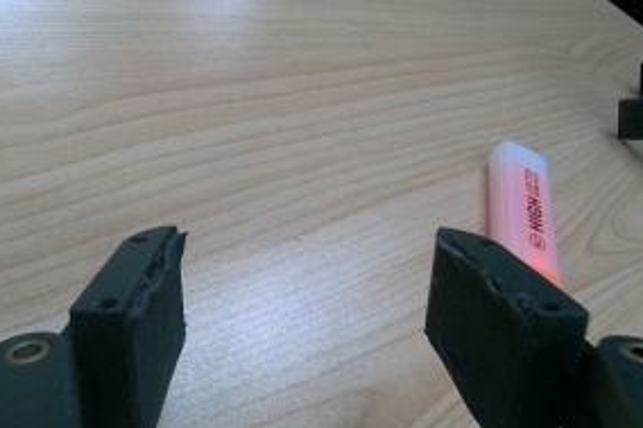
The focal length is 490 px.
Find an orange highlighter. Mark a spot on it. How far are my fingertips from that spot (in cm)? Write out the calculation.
Where the fingertips would meet: pixel (320, 280), depth ≈ 11.2 cm
Orange highlighter: pixel (521, 207), depth ≈ 19.3 cm
Forward = object depth − fingertip depth = 19.3 − 11.2 = 8.1 cm
Right of the fingertips ≈ 8.7 cm
Down from the fingertips ≈ -2.8 cm
Straight-line distance = √(forward² + right² + down²) = √(8.1² + 8.7² + (-2.8)²) = 12.2 cm
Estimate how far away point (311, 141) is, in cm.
19.5
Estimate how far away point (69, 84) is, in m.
0.170
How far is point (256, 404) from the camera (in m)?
0.126
